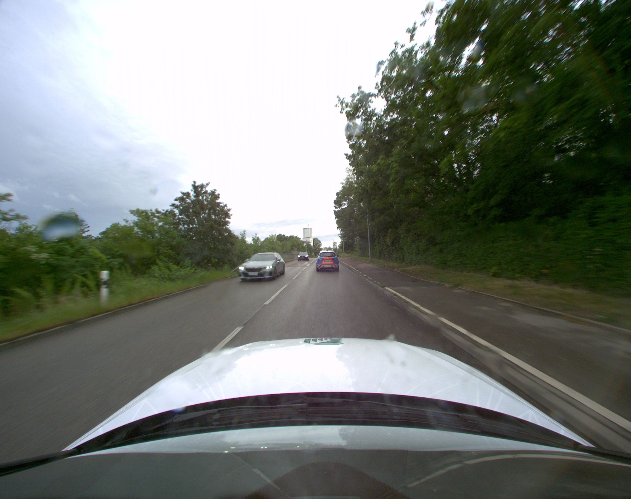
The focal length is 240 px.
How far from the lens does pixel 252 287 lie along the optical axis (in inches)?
405

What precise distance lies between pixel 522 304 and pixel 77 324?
32.9 ft

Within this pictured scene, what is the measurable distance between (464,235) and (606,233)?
5.63m

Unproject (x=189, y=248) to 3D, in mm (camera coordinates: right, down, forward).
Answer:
(-8070, 37, 14609)

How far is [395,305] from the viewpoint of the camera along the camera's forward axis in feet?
21.5

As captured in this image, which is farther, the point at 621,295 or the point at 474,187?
the point at 474,187

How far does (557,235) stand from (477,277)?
2606 mm

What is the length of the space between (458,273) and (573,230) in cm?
487

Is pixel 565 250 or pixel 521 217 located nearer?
pixel 565 250

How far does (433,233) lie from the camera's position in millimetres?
14441

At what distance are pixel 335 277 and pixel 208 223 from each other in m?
8.73

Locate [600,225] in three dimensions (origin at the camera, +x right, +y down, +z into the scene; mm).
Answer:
(6582, -533, 5529)

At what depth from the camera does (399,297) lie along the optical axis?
6.98 meters

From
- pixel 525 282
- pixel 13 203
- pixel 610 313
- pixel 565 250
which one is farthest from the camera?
pixel 13 203

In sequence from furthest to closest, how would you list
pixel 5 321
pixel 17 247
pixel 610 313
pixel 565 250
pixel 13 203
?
1. pixel 17 247
2. pixel 13 203
3. pixel 565 250
4. pixel 5 321
5. pixel 610 313

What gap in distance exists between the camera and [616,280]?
5.23 metres

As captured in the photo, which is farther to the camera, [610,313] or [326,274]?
[326,274]

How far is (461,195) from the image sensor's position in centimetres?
1210

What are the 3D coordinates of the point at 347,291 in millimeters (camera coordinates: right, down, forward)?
(1011, 1596, 8791)

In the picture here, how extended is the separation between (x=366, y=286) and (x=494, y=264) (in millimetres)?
4903

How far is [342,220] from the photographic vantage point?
122 feet

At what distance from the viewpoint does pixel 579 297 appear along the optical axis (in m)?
5.16

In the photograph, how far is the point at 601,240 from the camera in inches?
216
